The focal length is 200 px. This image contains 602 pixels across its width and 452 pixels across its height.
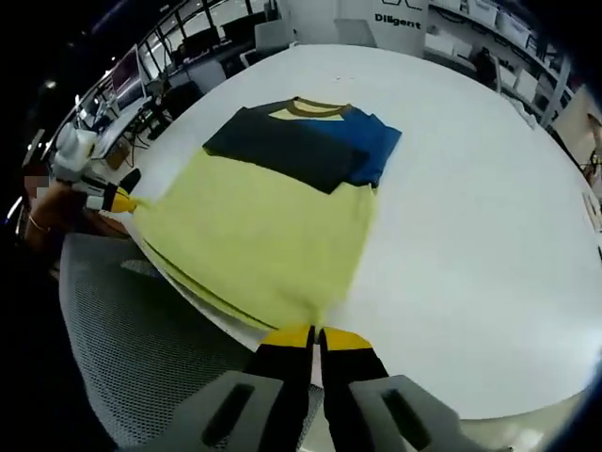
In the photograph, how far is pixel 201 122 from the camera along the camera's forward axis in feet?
1.31

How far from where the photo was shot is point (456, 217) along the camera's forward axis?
0.702ft

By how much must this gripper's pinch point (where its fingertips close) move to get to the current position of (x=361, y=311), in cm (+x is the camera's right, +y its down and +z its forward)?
(3.9, 2.1, 5.9)

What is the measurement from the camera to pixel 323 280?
19.6 centimetres

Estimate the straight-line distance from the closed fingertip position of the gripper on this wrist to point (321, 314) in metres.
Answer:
0.06

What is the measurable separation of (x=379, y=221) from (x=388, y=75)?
0.52m

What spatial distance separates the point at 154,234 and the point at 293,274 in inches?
9.21

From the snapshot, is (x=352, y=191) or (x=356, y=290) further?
(x=352, y=191)

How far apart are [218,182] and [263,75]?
505mm

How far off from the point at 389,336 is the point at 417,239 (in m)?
0.11

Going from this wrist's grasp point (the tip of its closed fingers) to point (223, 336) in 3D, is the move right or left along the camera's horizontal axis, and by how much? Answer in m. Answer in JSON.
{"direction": "left", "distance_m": 0.116}

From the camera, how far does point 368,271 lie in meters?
0.20

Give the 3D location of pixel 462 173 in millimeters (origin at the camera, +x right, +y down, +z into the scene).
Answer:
(243, -101, 243)

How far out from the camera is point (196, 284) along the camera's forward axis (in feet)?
0.67

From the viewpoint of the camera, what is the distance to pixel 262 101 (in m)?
0.39

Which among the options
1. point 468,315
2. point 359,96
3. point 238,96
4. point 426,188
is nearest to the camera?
point 468,315

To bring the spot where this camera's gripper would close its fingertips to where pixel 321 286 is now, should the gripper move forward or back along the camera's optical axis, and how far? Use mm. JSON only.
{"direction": "forward", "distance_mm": 65}

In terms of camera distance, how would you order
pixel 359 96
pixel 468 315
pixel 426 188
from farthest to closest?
pixel 359 96 > pixel 426 188 > pixel 468 315

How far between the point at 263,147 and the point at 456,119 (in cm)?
43.4

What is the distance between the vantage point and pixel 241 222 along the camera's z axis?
0.24 meters

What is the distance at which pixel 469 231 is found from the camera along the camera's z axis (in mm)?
204

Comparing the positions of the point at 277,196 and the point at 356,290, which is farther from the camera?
the point at 277,196

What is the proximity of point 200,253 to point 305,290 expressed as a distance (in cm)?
14.1

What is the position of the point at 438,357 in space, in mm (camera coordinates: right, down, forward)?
(136, 130, 151)

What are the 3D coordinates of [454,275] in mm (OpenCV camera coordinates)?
(167, 46, 185)

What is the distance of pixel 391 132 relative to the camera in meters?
0.28
